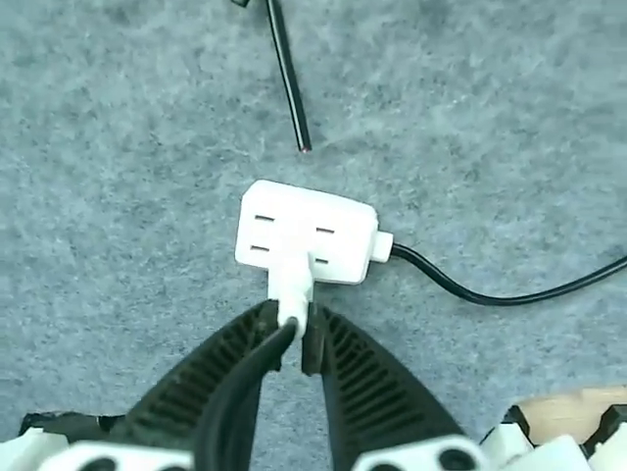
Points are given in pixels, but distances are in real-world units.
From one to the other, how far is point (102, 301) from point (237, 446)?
0.433ft

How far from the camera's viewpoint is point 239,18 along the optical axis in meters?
0.15

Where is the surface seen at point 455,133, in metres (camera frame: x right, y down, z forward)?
(0.046, -0.036, 0.157)

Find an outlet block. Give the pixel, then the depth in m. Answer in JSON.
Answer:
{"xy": [345, 234], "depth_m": 0.156}

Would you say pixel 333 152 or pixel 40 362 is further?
pixel 40 362

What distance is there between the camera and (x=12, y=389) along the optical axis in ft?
0.70

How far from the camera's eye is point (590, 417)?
203mm

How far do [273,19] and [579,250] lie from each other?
140 millimetres

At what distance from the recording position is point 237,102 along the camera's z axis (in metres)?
0.16

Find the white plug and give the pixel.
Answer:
(291, 281)

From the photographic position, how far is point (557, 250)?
0.558 ft

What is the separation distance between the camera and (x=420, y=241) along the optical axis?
0.567 ft

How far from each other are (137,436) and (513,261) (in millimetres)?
145

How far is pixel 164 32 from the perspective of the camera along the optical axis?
15.3cm

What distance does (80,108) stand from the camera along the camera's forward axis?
164 mm

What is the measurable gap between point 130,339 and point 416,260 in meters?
0.13

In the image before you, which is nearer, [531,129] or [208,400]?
[208,400]

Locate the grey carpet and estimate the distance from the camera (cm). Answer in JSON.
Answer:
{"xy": [119, 147], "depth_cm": 16.7}

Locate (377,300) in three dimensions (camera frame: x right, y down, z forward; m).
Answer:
(0.022, 0.027, 0.183)

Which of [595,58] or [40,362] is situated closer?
[595,58]
